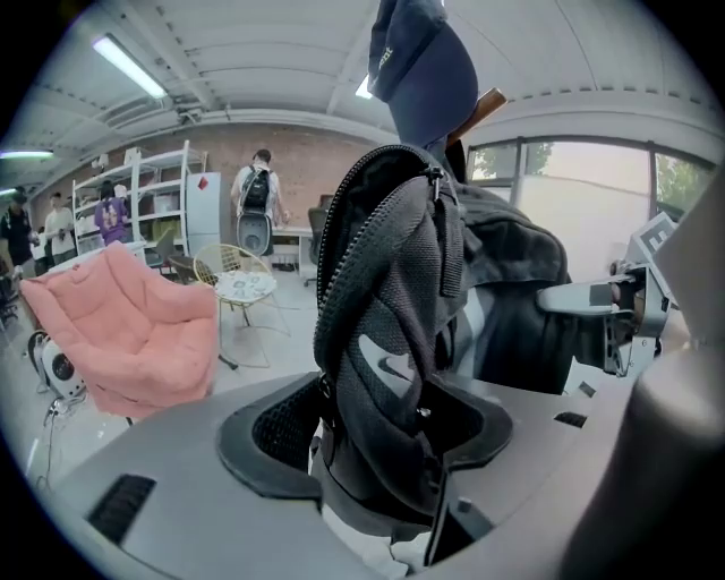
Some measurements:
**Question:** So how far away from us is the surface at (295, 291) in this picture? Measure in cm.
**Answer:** About 207.4 centimeters from the camera.

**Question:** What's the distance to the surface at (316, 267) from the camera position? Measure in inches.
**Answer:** I'd say 104.7 inches.

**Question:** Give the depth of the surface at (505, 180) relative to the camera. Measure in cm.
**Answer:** About 173.1 centimeters from the camera.

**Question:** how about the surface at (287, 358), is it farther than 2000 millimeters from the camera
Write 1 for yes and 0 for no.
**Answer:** 0

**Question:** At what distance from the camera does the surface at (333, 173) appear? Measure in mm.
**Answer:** Roughly 2630 millimeters.

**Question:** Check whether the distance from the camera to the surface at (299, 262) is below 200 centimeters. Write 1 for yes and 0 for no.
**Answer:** 0

